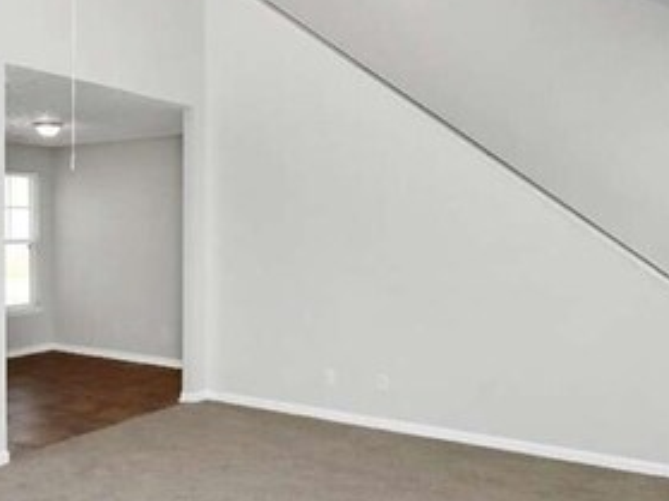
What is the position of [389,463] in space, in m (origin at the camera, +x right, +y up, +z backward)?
(0.31, -1.33, -4.70)

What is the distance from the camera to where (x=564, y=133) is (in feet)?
20.5

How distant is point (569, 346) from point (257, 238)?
7.70 ft

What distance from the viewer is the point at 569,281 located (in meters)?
5.08

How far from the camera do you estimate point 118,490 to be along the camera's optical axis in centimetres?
381

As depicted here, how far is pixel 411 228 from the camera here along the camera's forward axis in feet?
18.0

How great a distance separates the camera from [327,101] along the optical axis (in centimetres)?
573

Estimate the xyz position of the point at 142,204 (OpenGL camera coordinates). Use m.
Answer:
(-2.16, 0.51, -7.86)

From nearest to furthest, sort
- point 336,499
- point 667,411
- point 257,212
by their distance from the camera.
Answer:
1. point 336,499
2. point 667,411
3. point 257,212

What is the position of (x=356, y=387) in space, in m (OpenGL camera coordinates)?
(0.12, -1.03, -5.63)

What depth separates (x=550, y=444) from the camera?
5.14m

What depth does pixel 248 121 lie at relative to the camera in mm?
5966

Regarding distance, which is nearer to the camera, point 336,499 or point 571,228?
point 336,499

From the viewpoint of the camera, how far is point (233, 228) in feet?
19.7

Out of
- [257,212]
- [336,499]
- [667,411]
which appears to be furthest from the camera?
[257,212]

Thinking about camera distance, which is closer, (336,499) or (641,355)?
(336,499)

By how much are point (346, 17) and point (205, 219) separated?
2.55 m

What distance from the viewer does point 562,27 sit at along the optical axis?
6231mm

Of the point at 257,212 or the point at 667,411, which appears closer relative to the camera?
the point at 667,411

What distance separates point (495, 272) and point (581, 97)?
1809 mm

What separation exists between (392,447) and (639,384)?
1.52 m

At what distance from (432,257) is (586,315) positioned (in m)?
1.01

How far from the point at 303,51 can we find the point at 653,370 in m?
3.24
